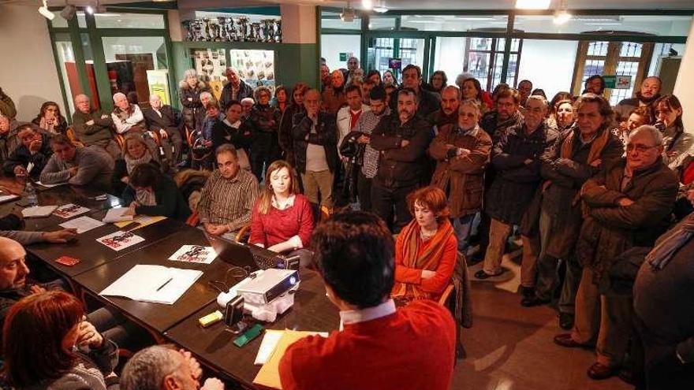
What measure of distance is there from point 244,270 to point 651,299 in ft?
7.28

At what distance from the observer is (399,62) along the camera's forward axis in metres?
9.22

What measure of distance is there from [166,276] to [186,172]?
180 centimetres

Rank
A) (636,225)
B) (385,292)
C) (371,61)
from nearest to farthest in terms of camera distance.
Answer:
(385,292) → (636,225) → (371,61)

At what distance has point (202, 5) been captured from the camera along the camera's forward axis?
26.7ft

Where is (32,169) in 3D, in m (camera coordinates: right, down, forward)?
(-3.62, -0.30, 4.80)

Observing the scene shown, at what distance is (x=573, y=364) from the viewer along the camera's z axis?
2.90 meters

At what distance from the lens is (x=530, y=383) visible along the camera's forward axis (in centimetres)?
274

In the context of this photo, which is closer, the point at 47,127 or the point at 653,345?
the point at 653,345

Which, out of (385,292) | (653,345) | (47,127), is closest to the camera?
(385,292)

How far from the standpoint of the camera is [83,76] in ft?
25.5

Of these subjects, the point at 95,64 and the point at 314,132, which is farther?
the point at 95,64

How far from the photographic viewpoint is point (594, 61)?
7273mm

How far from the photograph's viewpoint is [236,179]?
3588mm

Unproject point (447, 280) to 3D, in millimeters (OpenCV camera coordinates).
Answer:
(609, 516, 2525)

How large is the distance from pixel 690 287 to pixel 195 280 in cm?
255

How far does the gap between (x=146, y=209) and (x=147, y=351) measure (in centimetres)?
218

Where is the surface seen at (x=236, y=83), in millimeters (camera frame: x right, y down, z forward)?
(-1795, -1814, 6805)

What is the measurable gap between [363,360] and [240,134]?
15.0ft

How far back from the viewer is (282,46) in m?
7.11

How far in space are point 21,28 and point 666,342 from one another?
29.2 feet

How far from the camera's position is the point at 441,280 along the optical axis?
8.24 ft

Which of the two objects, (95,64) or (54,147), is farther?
(95,64)
